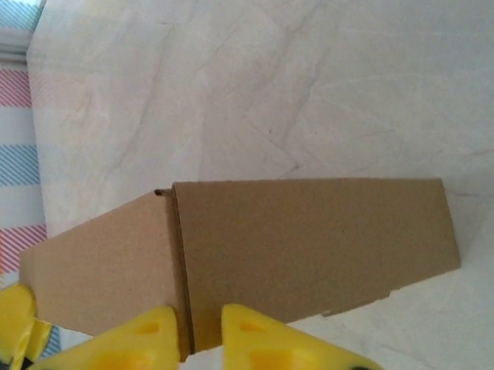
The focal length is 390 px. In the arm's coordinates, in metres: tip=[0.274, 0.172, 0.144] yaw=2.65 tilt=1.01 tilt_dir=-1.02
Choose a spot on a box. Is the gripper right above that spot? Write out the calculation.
Box: at (289, 249)
Where the gripper would land: (277, 304)
Offset right in the image ≈ -0.001 m
Offset up in the image ≈ 0.014 m
Image right, in the arm's axes = (cos(yaw), sin(yaw)) = (cos(2.65), sin(2.65)) = (-0.882, 0.472)
Image up, in the arm's axes = (-sin(yaw), cos(yaw)) = (-0.472, -0.882)
Move = offset right × image right + offset up × image up = -0.001 × (-0.882, 0.472) + 0.014 × (-0.472, -0.882) = (-0.006, -0.013) m
New position = tip + move = (0.274, 0.172) + (-0.006, -0.013) = (0.268, 0.159) m
Length of the move = √((-0.006)² + (-0.013)²) = 0.014 m
Lined up (within 0.02 m)? 0.014 < 0.02, so yes
